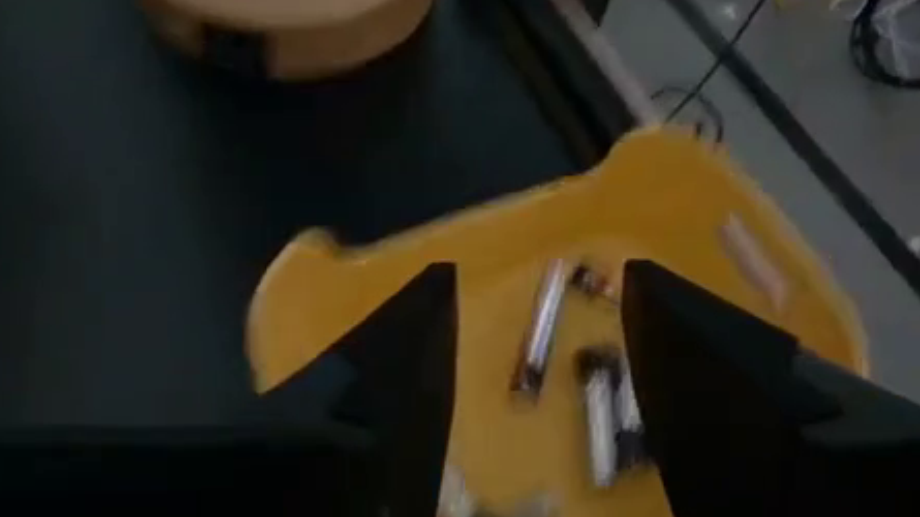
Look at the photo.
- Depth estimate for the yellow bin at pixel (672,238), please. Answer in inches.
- 9.3 in.
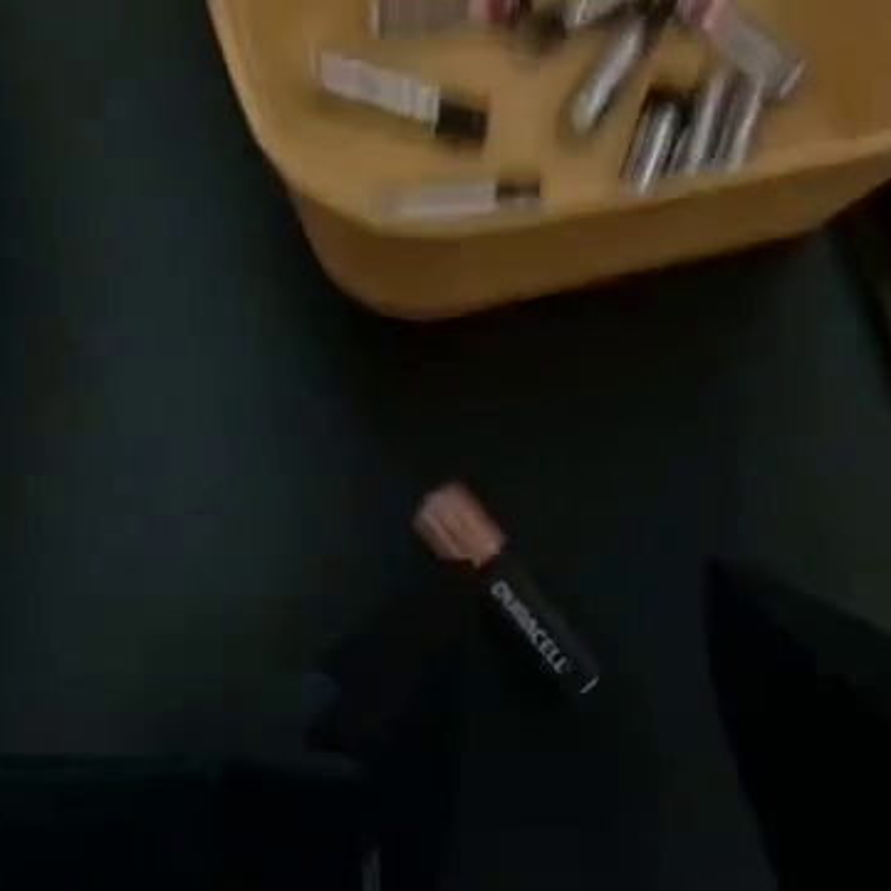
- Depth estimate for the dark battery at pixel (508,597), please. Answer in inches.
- 6.9 in.
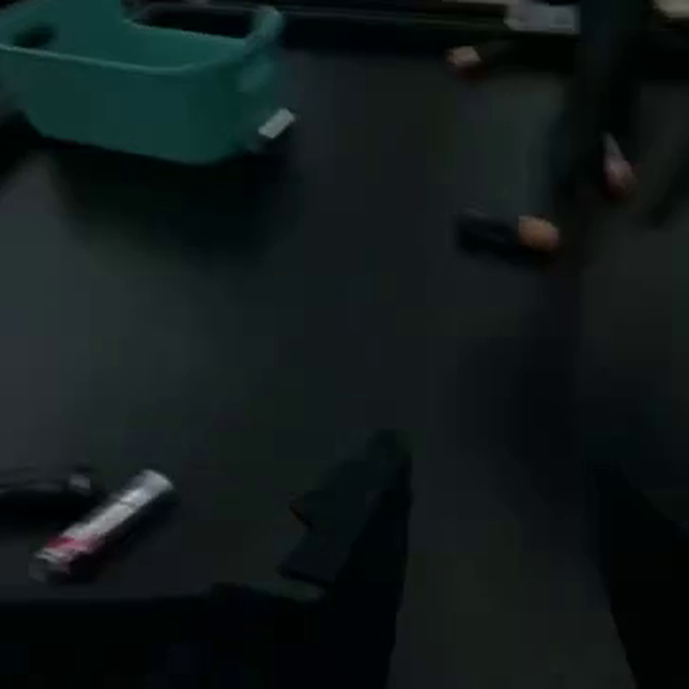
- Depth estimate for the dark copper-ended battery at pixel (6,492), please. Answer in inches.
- 7.6 in.
